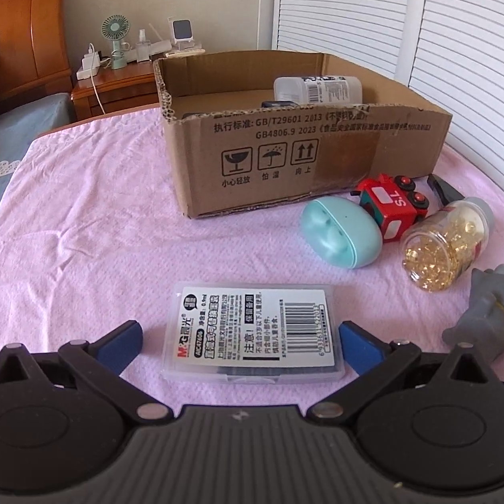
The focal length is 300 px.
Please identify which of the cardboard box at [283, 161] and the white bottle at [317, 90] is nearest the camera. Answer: cardboard box
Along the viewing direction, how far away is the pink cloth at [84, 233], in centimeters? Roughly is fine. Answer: 20
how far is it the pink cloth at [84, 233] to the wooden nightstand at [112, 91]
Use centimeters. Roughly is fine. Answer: 72
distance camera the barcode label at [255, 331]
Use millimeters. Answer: 141
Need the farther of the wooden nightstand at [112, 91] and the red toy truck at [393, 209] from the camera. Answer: wooden nightstand
